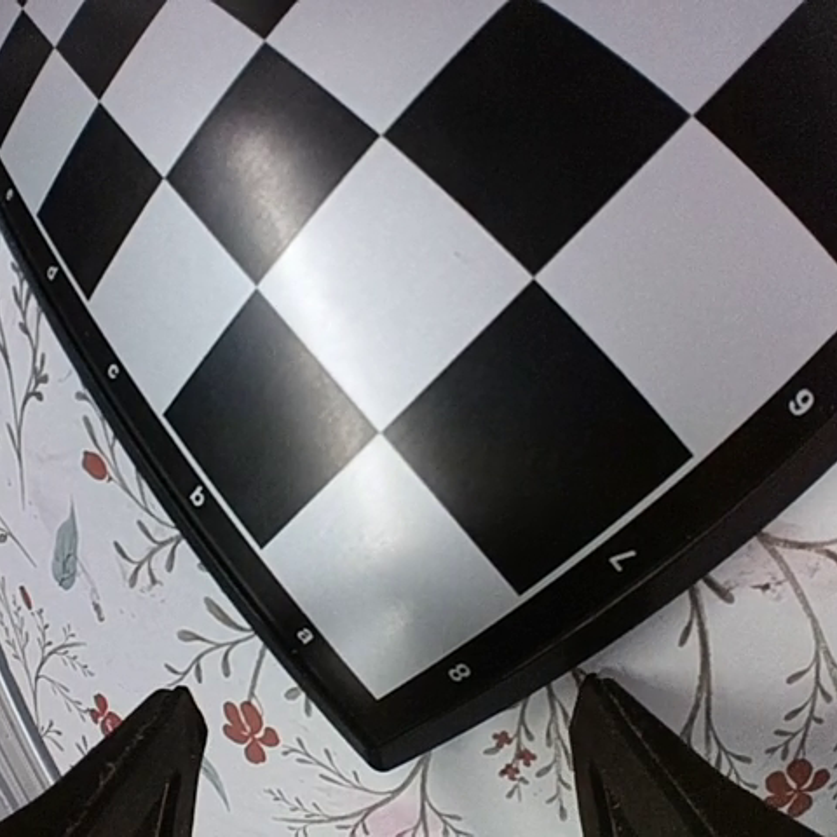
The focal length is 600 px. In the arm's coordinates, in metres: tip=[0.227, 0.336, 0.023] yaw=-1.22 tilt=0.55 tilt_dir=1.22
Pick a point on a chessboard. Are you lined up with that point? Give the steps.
Chessboard: pixel (471, 309)
Where the gripper would land: (384, 718)
Offset right in the image ~ 0.016 m
Offset up in the image ~ 0.067 m
Image right, in the arm's axes = (cos(yaw), sin(yaw)) = (cos(-1.22), sin(-1.22)) = (0.344, -0.939)
Image up, in the arm's axes = (-sin(yaw), cos(yaw)) = (0.939, 0.344)
Move = offset right * image right + offset up * image up = 0.016 * (0.344, -0.939) + 0.067 * (0.939, 0.344) = (0.068, 0.008) m
Goal = tip + move = (0.227, 0.336) + (0.068, 0.008) = (0.295, 0.344) m
Distance to move = sqrt(0.068**2 + 0.008**2) = 0.068 m
Lined up (within 0.02 m)? 0.068 >= 0.02, so no
